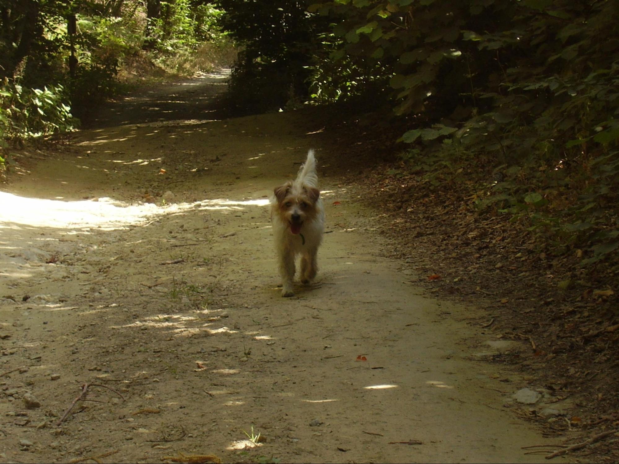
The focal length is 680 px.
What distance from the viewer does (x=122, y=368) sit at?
17.7 ft

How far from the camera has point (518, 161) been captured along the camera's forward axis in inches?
366

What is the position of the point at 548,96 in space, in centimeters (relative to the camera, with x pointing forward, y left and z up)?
(879, -309, 176)

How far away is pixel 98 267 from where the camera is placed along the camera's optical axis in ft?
28.7

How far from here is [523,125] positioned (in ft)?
31.4

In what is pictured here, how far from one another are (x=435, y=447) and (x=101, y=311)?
160 inches

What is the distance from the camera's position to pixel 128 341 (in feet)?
19.5

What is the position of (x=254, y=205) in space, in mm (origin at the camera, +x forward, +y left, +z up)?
(12000, 967, 467)

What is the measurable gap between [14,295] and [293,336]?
3406mm

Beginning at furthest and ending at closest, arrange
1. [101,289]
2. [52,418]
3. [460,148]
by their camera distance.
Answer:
[460,148]
[101,289]
[52,418]

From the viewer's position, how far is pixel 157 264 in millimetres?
8641

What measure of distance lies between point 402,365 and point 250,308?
2.12 meters

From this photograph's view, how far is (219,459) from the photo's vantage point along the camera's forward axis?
3.89m

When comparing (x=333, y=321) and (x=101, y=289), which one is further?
(x=101, y=289)

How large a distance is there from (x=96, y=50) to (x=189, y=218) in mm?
19685

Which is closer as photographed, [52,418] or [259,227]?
[52,418]

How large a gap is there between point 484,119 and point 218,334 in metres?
4.82

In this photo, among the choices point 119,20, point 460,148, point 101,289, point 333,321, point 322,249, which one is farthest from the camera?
point 119,20

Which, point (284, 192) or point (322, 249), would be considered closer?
point (284, 192)

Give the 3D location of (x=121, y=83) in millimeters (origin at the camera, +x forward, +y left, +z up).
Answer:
(27734, 7656, 6045)

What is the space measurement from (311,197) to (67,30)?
791 inches

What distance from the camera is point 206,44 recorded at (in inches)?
1519

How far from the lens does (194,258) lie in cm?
882
